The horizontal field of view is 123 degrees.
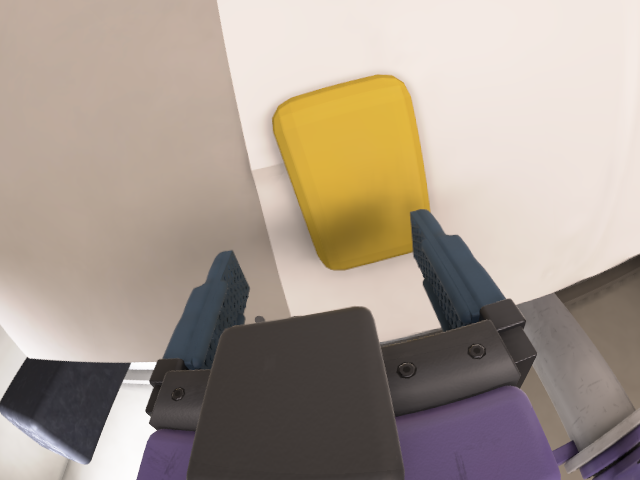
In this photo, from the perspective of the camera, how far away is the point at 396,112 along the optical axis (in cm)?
15.7

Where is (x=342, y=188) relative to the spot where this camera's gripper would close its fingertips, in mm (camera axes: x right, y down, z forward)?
(11, -38, 22)

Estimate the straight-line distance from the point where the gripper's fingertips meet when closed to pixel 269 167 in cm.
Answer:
8.0

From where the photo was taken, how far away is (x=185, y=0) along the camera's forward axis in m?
0.141

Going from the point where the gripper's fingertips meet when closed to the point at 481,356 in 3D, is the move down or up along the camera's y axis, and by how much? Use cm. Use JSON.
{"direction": "down", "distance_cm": 2.1}

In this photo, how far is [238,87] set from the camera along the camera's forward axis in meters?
0.177

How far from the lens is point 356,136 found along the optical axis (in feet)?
0.538

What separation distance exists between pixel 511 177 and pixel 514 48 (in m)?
0.107

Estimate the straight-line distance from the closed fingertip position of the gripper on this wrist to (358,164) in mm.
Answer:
57

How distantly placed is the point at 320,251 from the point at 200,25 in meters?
0.181

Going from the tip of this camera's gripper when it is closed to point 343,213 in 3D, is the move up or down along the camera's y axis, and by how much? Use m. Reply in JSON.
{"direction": "up", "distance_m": 0.024}

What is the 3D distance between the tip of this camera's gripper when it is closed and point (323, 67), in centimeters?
12.1

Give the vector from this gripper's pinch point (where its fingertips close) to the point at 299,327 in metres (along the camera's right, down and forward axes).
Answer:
(-0.006, 0.009, -0.105)

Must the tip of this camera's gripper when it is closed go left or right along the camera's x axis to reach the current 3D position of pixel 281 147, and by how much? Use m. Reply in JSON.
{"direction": "left", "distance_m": 0.026}

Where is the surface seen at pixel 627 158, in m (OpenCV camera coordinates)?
(0.331, -0.088, 0.189)

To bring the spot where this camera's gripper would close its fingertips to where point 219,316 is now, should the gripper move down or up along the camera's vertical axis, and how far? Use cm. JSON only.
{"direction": "down", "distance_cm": 2.7}

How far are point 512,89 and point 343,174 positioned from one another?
0.154 metres

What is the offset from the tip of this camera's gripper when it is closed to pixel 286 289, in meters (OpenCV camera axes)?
(-0.033, 0.038, 0.107)

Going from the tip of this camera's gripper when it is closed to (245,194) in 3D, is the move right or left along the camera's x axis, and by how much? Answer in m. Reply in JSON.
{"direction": "left", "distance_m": 0.059}

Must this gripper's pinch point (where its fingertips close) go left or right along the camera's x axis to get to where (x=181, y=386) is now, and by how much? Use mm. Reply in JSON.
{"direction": "left", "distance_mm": 41}
